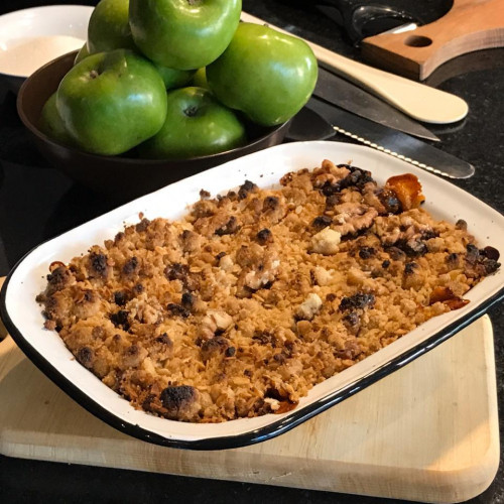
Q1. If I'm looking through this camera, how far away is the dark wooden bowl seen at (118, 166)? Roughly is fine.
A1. Looks like 74 centimeters.

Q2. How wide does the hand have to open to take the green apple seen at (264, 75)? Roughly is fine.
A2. Just about 8 centimeters.

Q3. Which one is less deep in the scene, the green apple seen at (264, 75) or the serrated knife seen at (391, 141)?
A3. The nearer one is the green apple.

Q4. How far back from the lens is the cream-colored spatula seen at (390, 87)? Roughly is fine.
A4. Approximately 92 centimeters.

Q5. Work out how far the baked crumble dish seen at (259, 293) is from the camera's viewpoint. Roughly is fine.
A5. About 66 centimeters.

